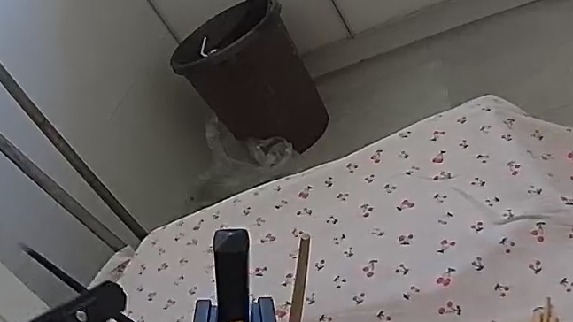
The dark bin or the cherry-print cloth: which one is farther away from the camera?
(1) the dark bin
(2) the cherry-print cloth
(1)
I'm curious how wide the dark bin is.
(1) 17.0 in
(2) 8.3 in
(2)
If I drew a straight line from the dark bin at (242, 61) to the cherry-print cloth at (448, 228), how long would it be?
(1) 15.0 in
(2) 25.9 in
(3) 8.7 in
(2)
